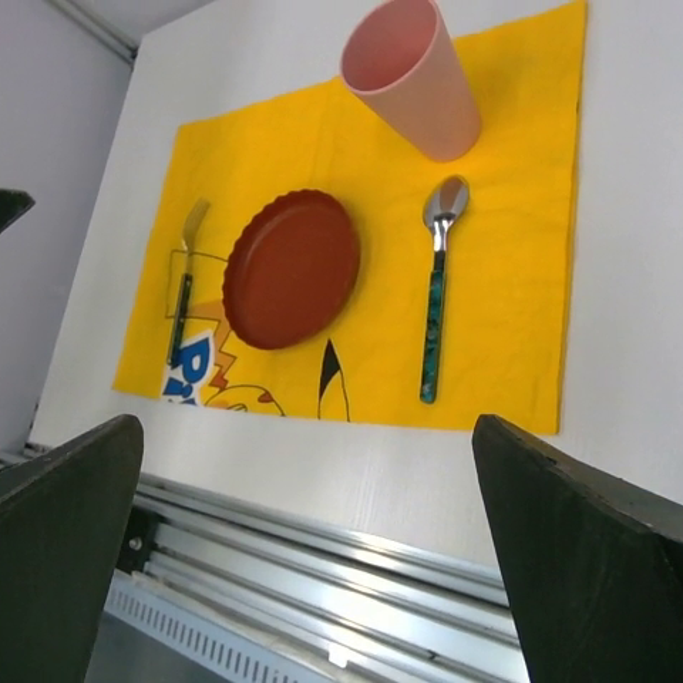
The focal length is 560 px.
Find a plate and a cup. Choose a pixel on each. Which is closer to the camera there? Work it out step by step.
Plate: at (296, 255), depth ~ 59.0 cm
Cup: at (431, 88), depth ~ 42.5 cm
Compare the depths: 42.5 < 59.0
Answer: cup
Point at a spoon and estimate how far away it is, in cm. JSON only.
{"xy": [448, 199], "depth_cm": 49.7}
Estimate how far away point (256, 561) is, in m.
0.520
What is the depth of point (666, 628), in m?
0.069
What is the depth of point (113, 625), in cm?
60.9
